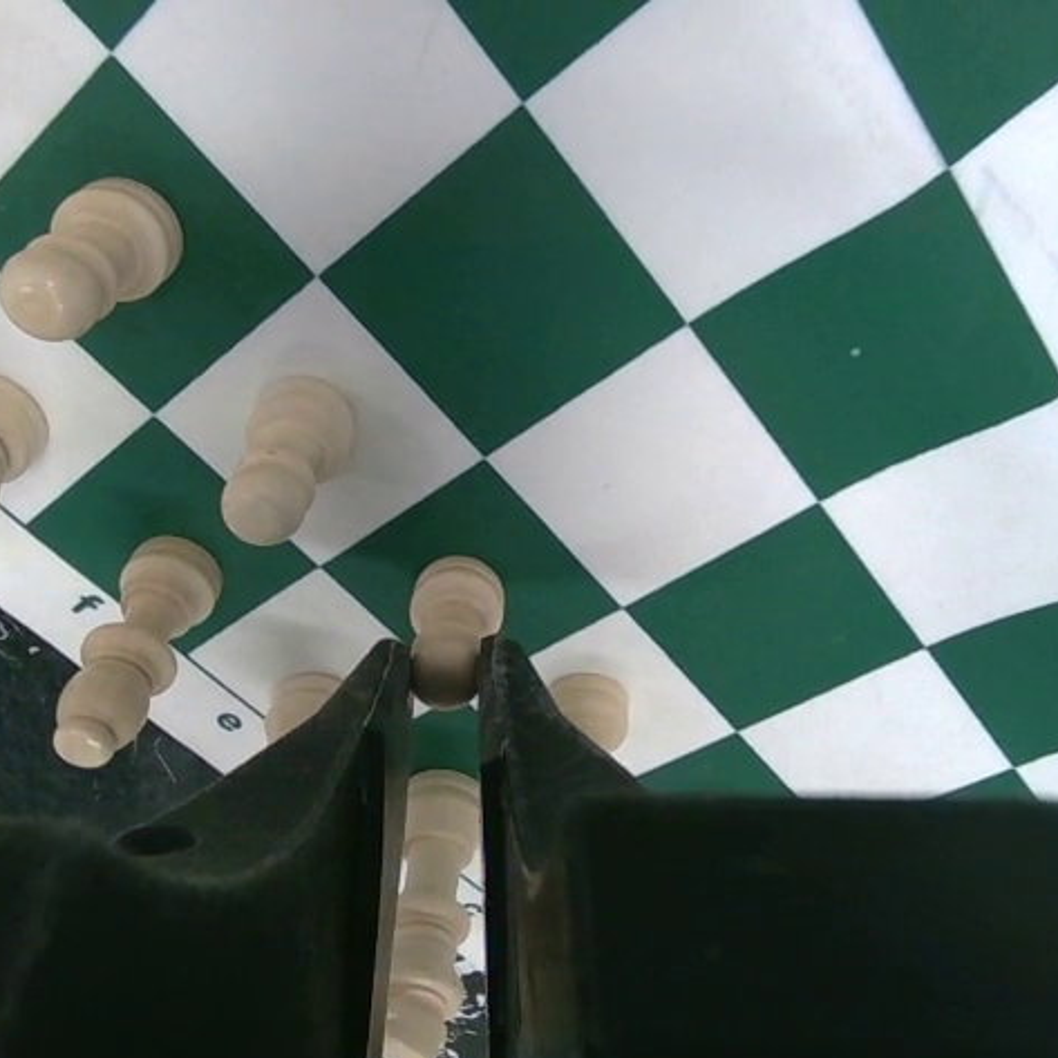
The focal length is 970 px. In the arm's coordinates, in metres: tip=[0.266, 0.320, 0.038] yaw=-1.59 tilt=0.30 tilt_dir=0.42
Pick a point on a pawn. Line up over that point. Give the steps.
Pawn: at (106, 256)
Where the gripper would land: (444, 654)
Error right in the picture ~ -0.042 m
Error up in the picture ~ 0.060 m
Picture right, in the arm's axes = (cos(yaw), sin(yaw)) = (cos(-1.59), sin(-1.59)) = (-0.019, -1.000)
Picture up, in the arm's axes = (-sin(yaw), cos(yaw)) = (1.000, -0.019)
Move = error right * picture right + error up * picture up = -0.042 * (-0.019, -1.000) + 0.060 * (1.000, -0.019) = (0.061, 0.041) m
Goal = tip + move = (0.266, 0.320) + (0.061, 0.041) = (0.327, 0.361) m
Length of the move = sqrt(0.061**2 + 0.041**2) = 0.073 m
Already lined up (within 0.02 m)? 0.073 >= 0.02, so no
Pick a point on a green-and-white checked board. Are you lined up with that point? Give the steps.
Green-and-white checked board: at (871, 325)
Where the gripper would land: (444, 654)
Error right in the picture ~ 0.057 m
Error up in the picture ~ 0.049 m
Picture right, in the arm's axes = (cos(yaw), sin(yaw)) = (cos(-1.59), sin(-1.59)) = (-0.019, -1.000)
Picture up, in the arm's axes = (-sin(yaw), cos(yaw)) = (1.000, -0.019)
Move = error right * picture right + error up * picture up = 0.057 * (-0.019, -1.000) + 0.049 * (1.000, -0.019) = (0.048, -0.058) m
Goal = tip + move = (0.266, 0.320) + (0.048, -0.058) = (0.314, 0.262) m
Length of the move = sqrt(0.048**2 + (-0.058)**2) = 0.075 m
Lined up (within 0.02 m)? 0.075 >= 0.02, so no
